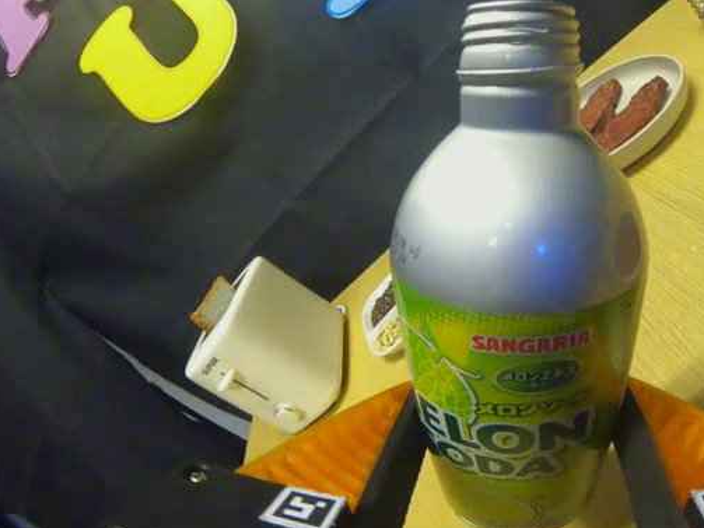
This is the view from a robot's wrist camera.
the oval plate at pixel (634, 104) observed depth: 36.3 centimetres
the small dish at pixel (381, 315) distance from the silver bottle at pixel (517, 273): 41.6 centimetres
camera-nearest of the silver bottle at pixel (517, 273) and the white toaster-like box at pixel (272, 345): the silver bottle
